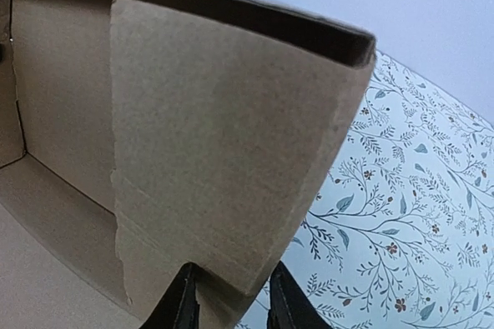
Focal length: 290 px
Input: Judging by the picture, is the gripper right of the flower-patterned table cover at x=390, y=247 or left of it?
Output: left
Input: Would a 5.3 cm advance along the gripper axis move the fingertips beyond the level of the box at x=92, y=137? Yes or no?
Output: no
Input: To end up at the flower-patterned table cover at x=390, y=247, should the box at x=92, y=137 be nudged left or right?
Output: right
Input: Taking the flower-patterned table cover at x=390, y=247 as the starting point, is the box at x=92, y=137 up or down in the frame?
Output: up
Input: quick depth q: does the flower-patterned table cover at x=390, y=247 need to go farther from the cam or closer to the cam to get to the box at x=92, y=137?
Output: closer
